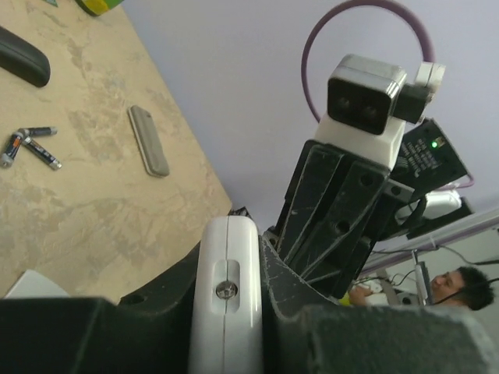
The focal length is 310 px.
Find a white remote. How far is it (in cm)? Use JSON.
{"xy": [226, 330], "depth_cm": 6.9}
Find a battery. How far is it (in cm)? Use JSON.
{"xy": [12, 146], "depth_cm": 29.1}
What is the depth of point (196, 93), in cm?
77.6
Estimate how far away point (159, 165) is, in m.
0.514
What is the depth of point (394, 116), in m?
0.193
